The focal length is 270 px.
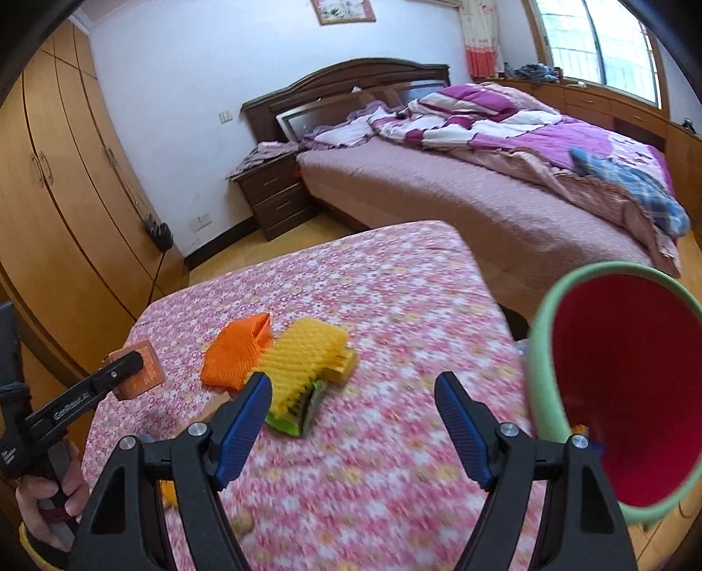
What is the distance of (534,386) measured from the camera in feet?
0.465

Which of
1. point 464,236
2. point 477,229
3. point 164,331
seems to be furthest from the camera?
point 464,236

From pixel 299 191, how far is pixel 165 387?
5.520ft

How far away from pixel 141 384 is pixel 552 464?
0.918 ft

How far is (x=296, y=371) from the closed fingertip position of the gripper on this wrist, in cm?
7.1

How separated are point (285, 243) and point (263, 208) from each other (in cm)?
29.7

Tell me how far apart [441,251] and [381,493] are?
253mm

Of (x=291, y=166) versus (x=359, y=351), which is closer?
(x=359, y=351)

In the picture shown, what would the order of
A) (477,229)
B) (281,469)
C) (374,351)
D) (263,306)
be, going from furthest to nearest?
(477,229) > (263,306) > (374,351) > (281,469)

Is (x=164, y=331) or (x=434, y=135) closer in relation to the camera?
(x=164, y=331)

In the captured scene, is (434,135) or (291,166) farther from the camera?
(291,166)

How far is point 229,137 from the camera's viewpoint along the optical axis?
1541 millimetres

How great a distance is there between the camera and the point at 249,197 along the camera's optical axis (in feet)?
5.131

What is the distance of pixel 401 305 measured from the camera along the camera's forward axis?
0.254 m

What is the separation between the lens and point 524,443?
0.202ft

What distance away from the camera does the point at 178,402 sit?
0.791 ft

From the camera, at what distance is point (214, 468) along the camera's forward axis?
6.0 cm

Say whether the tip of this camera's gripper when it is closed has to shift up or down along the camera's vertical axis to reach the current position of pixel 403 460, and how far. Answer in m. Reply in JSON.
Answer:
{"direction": "down", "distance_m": 0.065}

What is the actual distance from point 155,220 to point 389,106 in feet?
6.605

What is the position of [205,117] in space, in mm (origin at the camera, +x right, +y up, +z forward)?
(-1046, 1337, 1364)

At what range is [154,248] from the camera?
4.159ft

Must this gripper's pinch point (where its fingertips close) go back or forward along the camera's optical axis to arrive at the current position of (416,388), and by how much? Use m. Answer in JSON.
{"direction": "forward", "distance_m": 0.060}

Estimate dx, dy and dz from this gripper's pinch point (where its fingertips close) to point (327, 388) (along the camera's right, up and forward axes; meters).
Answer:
(-0.021, -0.031, 0.081)

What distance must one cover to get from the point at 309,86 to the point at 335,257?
6.698 ft

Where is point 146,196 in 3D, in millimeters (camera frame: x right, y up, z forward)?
(-1482, 787, 1406)

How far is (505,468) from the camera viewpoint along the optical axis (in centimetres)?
5.5

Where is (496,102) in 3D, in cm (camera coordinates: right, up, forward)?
(79.0, 111.2, 100.5)
